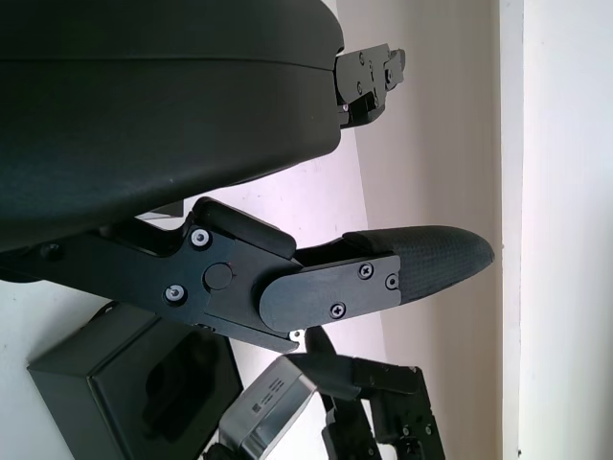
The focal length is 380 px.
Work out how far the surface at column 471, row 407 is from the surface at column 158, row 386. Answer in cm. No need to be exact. ~50 centimetres
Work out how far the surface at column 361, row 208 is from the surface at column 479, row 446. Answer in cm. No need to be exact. ~40 centimetres
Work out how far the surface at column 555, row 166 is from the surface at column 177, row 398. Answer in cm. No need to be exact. ~40 centimetres
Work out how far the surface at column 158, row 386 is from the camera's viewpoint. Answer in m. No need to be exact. ~0.16 metres
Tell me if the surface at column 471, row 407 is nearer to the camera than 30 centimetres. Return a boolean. false
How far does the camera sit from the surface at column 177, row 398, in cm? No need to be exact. ~17 centimetres
